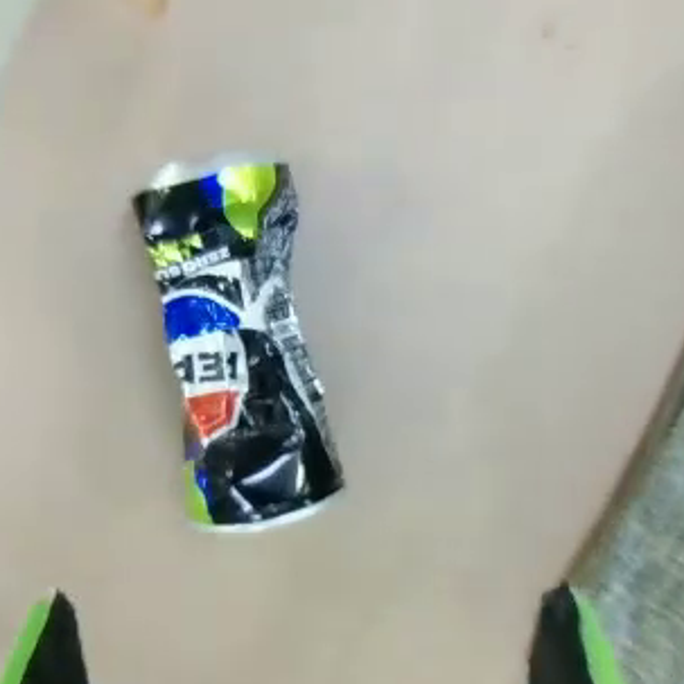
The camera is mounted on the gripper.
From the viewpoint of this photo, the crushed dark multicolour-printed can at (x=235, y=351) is 0.241 m away.
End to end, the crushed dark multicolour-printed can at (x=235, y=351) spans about 0.107 m.
